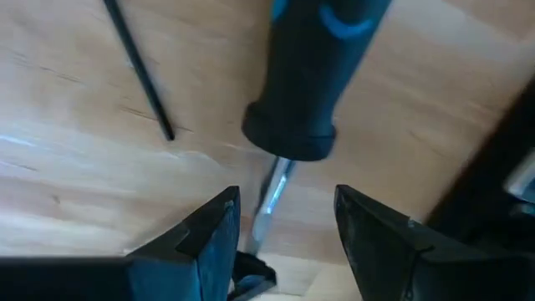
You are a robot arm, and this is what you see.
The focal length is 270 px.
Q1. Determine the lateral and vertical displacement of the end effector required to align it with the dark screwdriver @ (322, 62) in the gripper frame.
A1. 0.7 cm right / 5.1 cm up

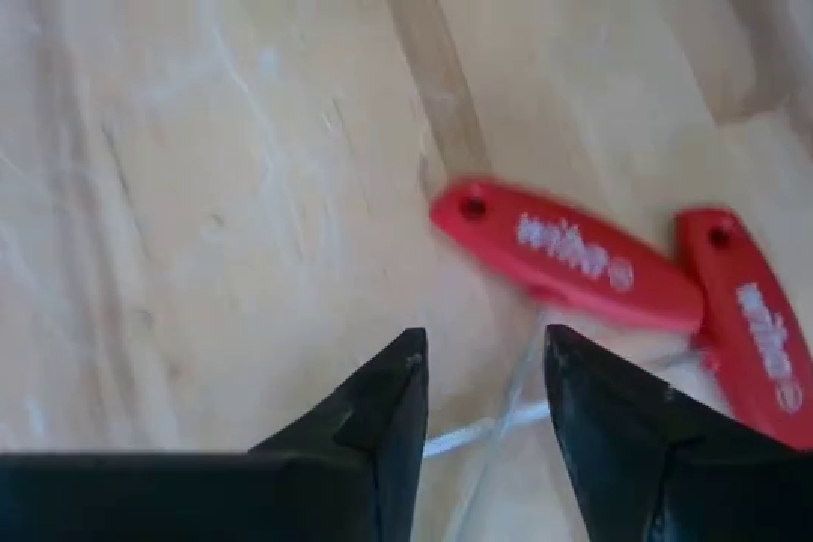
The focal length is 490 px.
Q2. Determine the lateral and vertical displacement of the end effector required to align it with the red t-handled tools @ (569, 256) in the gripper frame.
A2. 2.4 cm right / 1.4 cm up

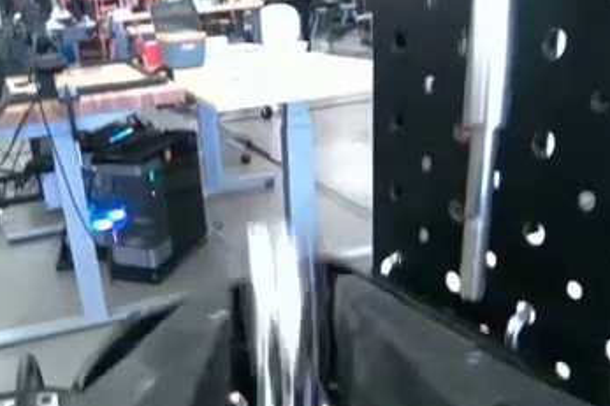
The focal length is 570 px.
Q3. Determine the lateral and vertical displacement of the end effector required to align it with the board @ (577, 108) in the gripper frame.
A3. 7.5 cm right / 3.2 cm up

